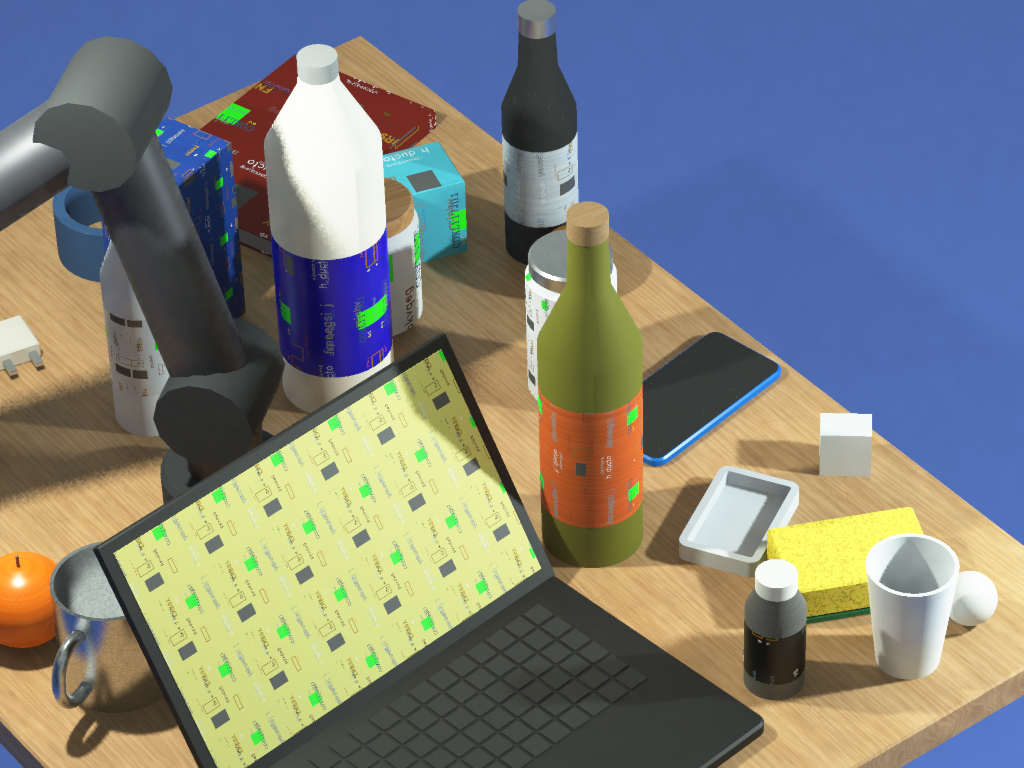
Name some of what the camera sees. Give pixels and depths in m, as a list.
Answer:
- cup [910, 602]: 2.838 m

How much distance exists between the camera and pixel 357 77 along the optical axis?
11.431 feet

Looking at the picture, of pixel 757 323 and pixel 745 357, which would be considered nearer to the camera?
pixel 745 357

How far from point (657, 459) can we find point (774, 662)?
268 millimetres

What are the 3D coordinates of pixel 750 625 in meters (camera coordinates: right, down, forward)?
(0.168, 0.170, 2.852)

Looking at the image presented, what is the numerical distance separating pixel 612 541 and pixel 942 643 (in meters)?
0.260

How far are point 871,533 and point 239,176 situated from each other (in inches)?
26.84

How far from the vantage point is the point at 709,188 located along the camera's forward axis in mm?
4857

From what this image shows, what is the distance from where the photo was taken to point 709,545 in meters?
3.009

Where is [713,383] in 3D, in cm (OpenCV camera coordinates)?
(15.7, 0.0, 314.5)

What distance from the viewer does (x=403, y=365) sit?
2.909 m

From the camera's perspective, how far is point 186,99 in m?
5.024

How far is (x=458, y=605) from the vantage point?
2925 millimetres

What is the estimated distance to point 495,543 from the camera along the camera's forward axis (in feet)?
9.666

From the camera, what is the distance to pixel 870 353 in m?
4.611

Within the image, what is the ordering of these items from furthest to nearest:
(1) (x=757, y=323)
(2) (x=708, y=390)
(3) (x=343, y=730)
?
(1) (x=757, y=323)
(2) (x=708, y=390)
(3) (x=343, y=730)

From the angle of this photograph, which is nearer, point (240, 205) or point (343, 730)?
point (343, 730)

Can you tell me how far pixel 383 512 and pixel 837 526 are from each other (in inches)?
13.44
